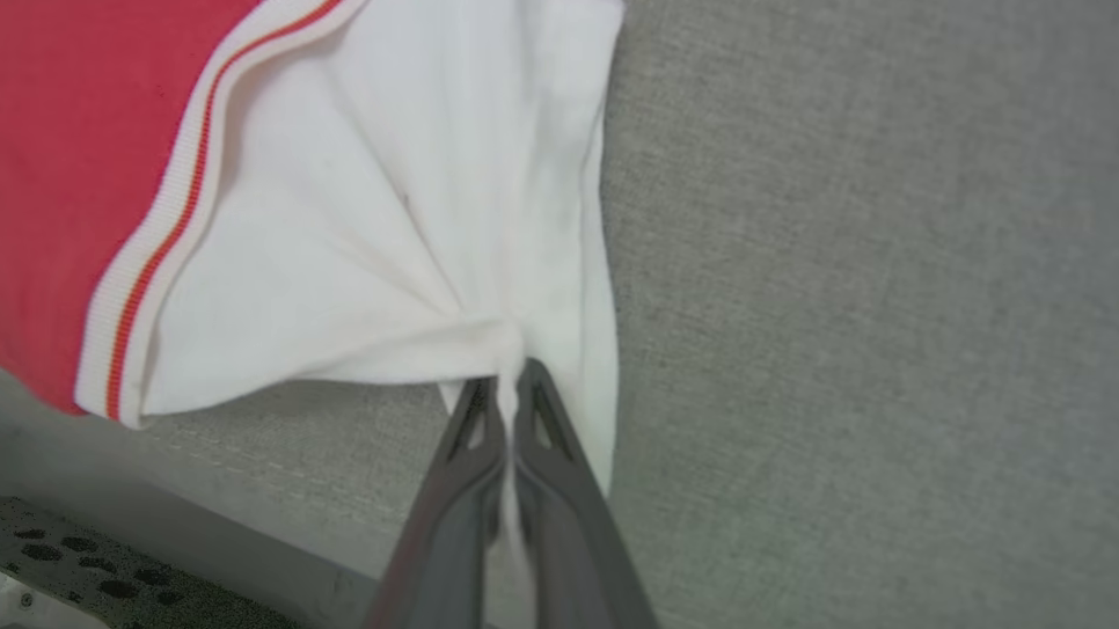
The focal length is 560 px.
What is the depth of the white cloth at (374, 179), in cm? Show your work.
Real size ≈ 10.0 cm
Opposite edges: (225, 155), (601, 217)
Size in the image = √((601 - 225)² + (217 - 155)²) = 381 px
Depth = focal length · real size / size in the image = 560 · 10.0 / 381 = 14.7 cm
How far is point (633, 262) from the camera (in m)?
0.14
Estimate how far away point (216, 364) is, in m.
0.15
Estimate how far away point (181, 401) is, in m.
0.15
